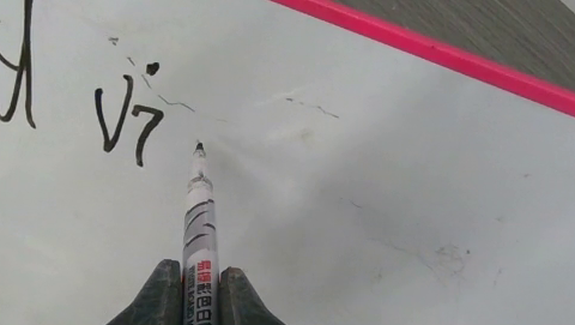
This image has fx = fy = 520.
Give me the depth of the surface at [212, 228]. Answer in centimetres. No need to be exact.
15 centimetres
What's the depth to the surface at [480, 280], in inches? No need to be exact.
8 inches
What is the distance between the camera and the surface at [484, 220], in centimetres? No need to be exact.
19 centimetres
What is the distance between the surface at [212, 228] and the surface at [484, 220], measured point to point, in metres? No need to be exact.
0.10 metres
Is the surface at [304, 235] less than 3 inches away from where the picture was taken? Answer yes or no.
no
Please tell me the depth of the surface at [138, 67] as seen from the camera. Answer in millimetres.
199 millimetres
